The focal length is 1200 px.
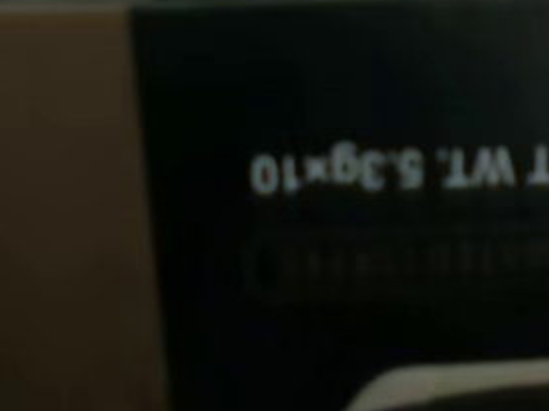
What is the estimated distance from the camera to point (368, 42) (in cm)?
6.8

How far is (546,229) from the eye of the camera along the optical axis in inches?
2.82

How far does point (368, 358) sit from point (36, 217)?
0.022m

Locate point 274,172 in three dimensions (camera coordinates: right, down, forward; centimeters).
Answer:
(0.0, -0.2, 7.0)

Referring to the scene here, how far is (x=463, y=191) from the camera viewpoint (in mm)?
71

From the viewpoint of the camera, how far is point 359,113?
0.069 meters

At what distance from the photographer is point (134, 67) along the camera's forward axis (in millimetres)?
68

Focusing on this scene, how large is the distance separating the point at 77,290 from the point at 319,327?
1.5 centimetres

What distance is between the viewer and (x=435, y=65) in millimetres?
68

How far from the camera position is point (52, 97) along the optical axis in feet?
0.226

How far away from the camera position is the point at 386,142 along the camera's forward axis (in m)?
0.070

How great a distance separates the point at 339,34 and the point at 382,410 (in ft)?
0.080

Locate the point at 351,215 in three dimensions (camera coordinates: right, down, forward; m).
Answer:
(0.005, 0.001, 0.071)

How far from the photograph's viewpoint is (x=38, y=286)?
0.240 ft

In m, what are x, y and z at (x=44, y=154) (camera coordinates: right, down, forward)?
(-0.013, -0.003, 0.070)

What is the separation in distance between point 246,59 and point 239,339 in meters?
0.018

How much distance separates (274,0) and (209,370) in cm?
2.3
